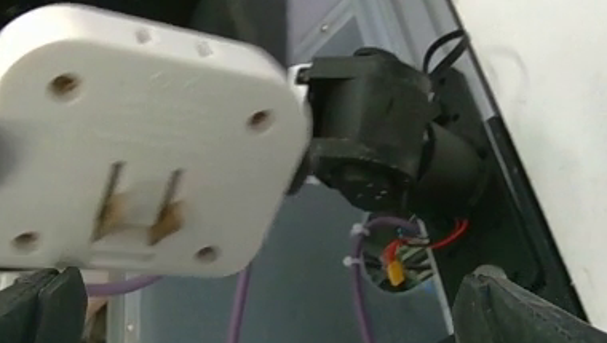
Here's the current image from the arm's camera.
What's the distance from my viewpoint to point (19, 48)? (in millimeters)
120
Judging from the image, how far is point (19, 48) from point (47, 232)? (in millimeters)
39
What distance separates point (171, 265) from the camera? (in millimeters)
156
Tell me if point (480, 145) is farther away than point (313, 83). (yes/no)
Yes.
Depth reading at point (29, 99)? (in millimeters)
122
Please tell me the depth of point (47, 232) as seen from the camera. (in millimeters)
138
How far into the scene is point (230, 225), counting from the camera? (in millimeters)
155
